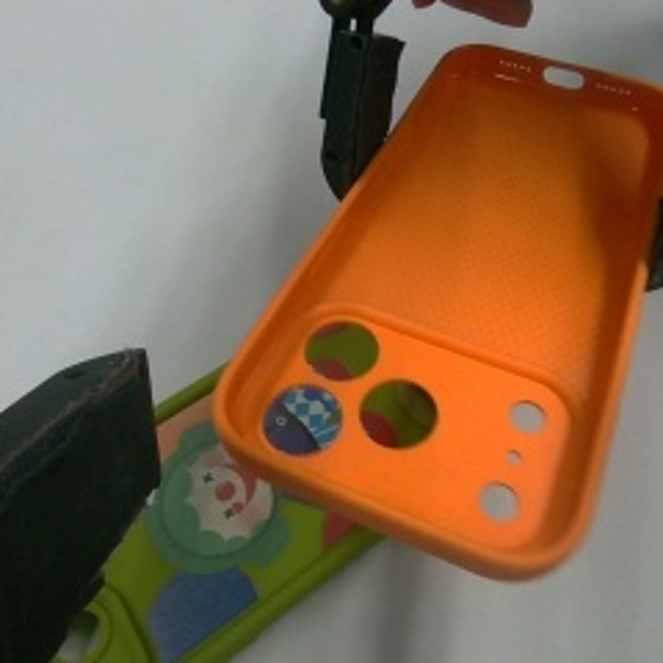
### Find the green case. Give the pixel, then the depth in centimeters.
x=227, y=553, 17 cm

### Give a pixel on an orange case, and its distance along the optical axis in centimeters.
x=473, y=277, 15 cm

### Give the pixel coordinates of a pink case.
no pink case visible

